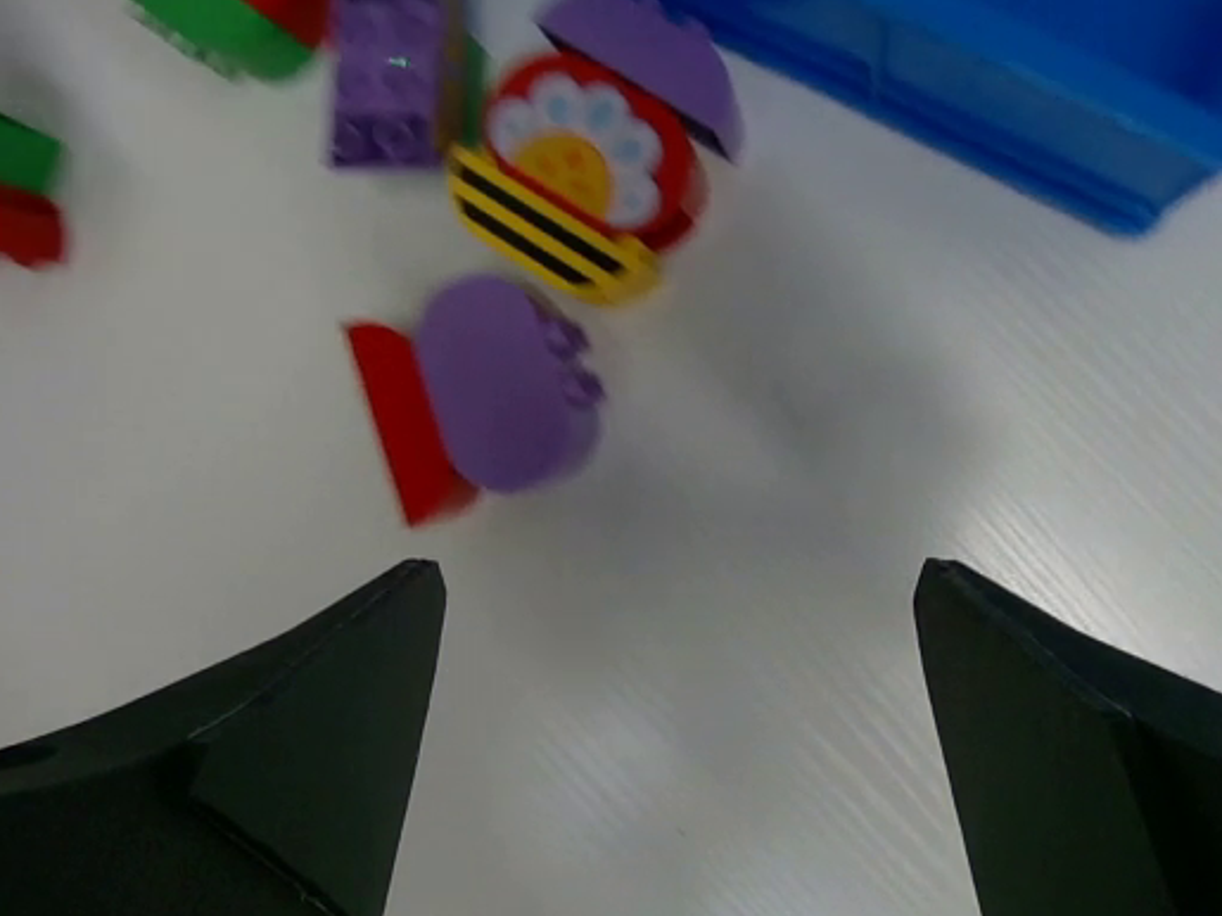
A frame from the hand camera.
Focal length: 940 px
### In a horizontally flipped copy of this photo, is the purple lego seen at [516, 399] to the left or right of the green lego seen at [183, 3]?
Left

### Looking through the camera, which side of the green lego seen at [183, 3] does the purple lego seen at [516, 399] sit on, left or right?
Right

